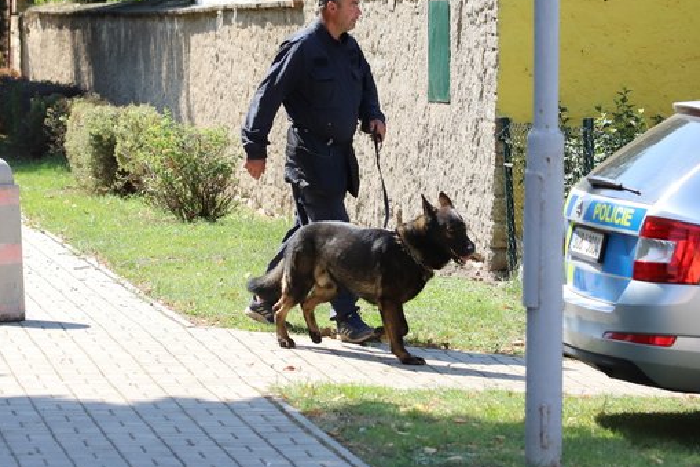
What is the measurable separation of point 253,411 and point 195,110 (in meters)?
11.9

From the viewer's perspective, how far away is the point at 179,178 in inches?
634

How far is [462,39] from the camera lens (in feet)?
42.6

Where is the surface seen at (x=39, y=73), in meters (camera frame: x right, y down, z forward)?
(-5.76, -2.95, 32.88)

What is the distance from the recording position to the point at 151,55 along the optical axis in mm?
22353

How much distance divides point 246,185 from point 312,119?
780 cm

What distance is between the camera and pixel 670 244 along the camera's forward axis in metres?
7.40

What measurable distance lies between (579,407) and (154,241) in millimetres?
6731

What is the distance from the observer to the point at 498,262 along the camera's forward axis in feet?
41.2

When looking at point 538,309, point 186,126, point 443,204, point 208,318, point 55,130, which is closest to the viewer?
point 538,309

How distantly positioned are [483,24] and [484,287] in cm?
187

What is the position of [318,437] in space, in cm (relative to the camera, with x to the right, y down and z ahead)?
(-14, 87, 764)

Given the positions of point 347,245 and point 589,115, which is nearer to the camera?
point 347,245

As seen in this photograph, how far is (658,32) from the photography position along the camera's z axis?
12834 mm

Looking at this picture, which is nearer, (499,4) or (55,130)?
(499,4)

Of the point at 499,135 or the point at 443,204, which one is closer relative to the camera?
the point at 443,204

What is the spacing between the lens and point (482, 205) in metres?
12.6

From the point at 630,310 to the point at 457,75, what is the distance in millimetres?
5807

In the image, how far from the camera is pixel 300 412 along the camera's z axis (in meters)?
8.18

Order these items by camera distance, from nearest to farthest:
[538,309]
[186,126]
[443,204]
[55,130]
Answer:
[538,309] < [443,204] < [186,126] < [55,130]

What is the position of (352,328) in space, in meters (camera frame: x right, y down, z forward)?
(0.02, 0.54, 10.23)

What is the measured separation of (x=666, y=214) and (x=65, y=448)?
2.68 metres

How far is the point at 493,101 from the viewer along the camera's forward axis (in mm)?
12433
